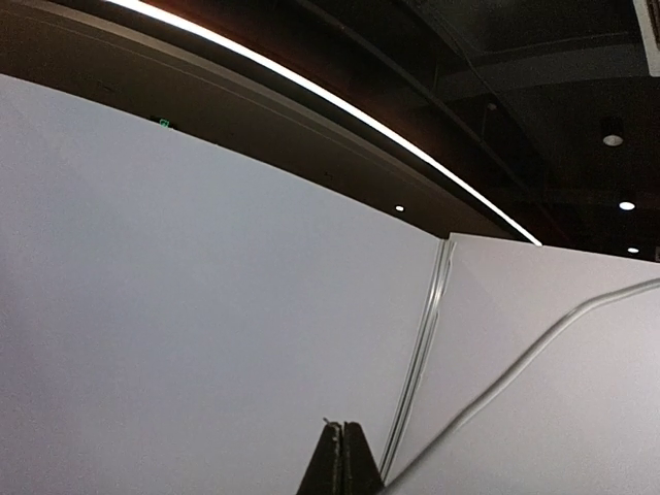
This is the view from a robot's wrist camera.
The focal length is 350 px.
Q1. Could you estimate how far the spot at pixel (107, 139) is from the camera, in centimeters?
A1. 47.2

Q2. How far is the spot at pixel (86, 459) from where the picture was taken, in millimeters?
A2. 477

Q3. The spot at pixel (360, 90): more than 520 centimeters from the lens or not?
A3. no

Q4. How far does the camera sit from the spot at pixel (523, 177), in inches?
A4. 127.3

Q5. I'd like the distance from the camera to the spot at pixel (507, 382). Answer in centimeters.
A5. 81.2

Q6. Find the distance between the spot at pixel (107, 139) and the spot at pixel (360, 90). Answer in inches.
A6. 103.1

